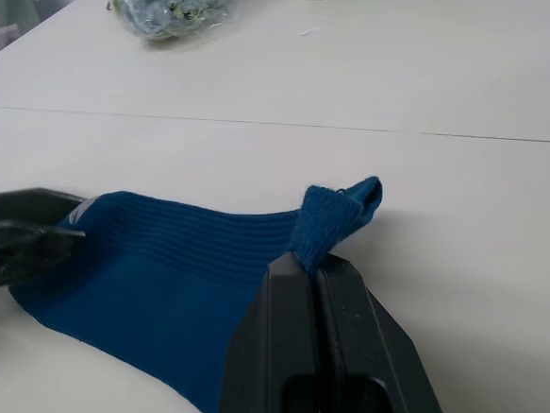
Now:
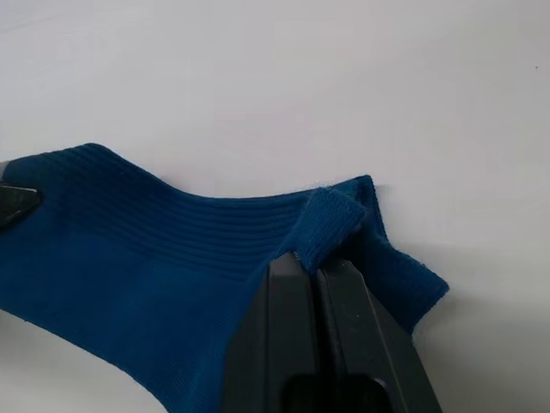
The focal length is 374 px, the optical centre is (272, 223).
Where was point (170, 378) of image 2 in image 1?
moved
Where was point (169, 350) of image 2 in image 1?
moved
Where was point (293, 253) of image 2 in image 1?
on the gripper
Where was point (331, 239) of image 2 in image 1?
on the gripper
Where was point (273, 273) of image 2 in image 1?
on the gripper
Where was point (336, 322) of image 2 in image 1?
on the gripper
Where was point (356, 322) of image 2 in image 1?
on the gripper
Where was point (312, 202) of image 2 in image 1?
on the gripper
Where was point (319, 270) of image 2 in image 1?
on the gripper
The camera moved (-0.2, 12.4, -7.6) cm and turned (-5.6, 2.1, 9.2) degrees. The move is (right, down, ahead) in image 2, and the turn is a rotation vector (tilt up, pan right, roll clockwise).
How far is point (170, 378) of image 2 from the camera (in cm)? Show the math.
In image 1: it moved, so can't triangulate
Estimated depth ≈ 11.7 cm
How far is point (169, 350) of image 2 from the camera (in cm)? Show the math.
In image 1: it moved, so can't triangulate
Estimated depth ≈ 12.2 cm
